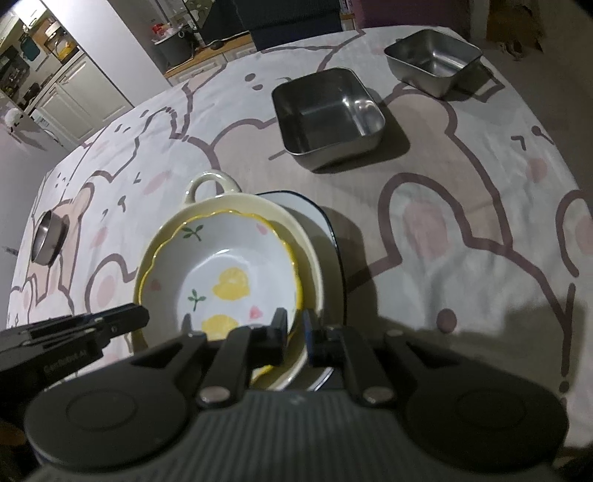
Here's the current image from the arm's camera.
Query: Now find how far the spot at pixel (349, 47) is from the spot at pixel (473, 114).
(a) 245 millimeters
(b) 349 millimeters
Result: a
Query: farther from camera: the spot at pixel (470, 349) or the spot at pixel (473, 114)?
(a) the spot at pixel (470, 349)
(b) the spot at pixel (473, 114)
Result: b
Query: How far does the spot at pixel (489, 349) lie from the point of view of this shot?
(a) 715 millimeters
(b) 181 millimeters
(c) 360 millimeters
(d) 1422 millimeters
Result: b
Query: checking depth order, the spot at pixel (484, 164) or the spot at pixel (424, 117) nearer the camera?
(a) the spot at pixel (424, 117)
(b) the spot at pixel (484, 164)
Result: b
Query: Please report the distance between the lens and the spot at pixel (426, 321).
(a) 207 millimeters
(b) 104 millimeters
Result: a
